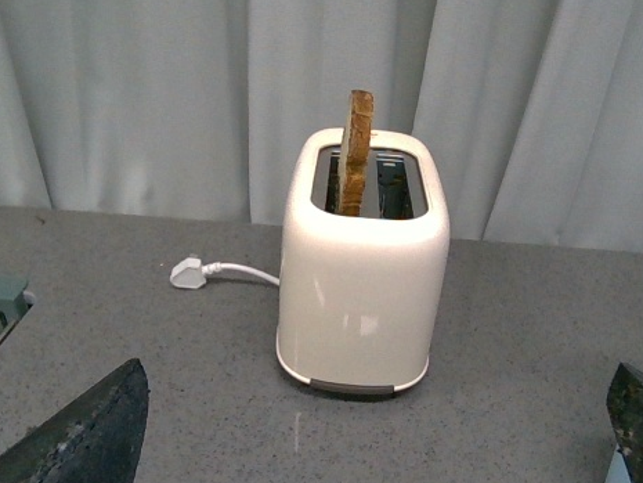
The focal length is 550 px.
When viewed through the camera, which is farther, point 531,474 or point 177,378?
point 177,378

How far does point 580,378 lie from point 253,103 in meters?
0.464

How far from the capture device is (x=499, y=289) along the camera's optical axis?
2.081 feet

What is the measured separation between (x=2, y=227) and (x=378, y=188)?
1.705 feet

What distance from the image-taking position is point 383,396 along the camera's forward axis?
18.77 inches

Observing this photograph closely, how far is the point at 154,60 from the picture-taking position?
25.67 inches

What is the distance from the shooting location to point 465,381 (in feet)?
1.641

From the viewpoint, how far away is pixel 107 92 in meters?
0.689

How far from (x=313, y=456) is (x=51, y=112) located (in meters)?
0.551

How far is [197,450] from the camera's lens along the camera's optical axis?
16.47 inches

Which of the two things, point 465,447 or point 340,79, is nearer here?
point 465,447

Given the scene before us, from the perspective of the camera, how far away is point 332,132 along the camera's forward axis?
1.788ft

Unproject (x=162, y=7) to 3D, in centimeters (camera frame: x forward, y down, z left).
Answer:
(62.2, -25.6, 17.4)

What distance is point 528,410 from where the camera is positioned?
472mm

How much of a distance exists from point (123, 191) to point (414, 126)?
0.394 m

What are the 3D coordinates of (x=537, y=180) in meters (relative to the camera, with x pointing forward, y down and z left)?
(0.672, -0.073, -0.261)

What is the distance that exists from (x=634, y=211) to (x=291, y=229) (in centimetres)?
49.7

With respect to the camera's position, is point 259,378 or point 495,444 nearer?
point 495,444

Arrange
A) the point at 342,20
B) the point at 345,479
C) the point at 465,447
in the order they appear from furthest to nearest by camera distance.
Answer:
1. the point at 342,20
2. the point at 465,447
3. the point at 345,479

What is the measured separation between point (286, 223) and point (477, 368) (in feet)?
0.774

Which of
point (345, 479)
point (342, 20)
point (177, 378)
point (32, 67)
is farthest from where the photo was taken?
point (32, 67)

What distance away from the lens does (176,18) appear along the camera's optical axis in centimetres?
62.7

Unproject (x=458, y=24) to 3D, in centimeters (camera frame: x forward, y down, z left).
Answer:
(59.6, -22.8, -14.4)
